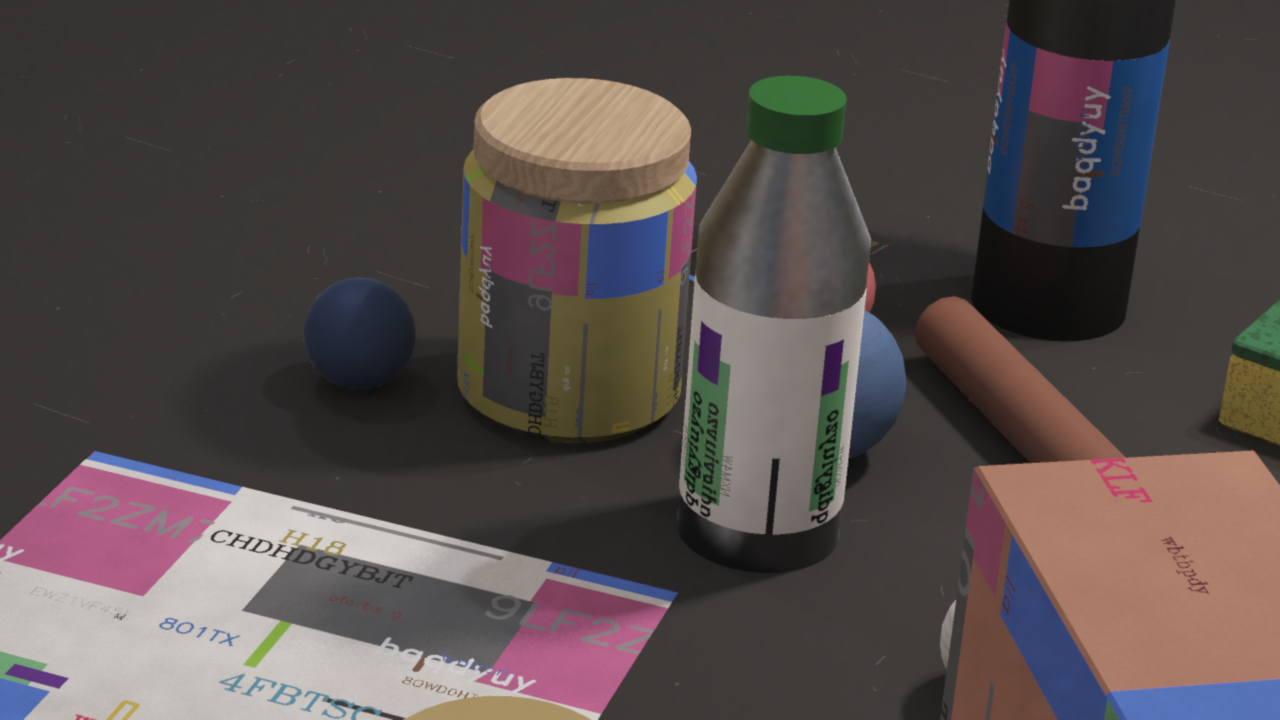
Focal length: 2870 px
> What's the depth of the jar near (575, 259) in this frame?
approximately 0.958 meters
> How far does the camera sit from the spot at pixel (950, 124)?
approximately 1.259 meters
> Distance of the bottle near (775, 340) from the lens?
approximately 0.892 meters
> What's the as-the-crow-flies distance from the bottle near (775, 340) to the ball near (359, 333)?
approximately 0.176 meters
